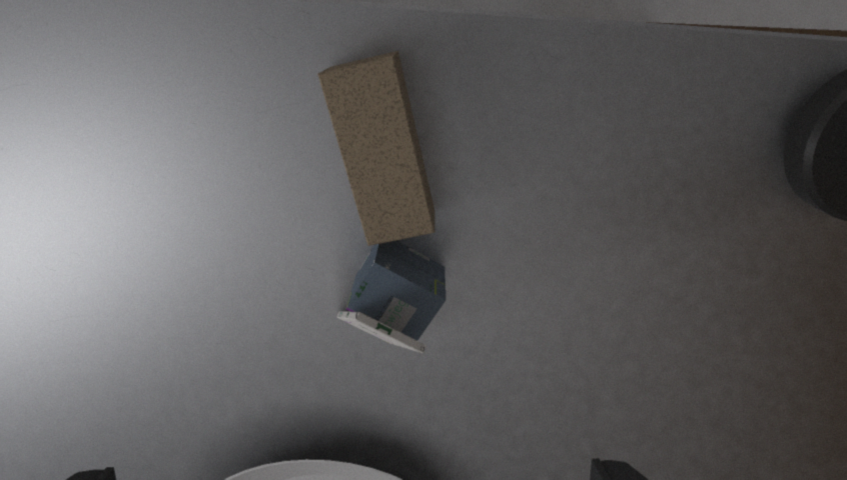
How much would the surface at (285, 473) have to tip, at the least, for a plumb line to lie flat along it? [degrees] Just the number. 61
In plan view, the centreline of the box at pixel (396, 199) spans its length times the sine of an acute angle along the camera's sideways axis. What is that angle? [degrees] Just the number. 15
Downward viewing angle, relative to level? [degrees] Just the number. 66
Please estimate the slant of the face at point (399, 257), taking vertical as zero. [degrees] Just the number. 0
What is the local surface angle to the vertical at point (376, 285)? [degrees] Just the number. 90
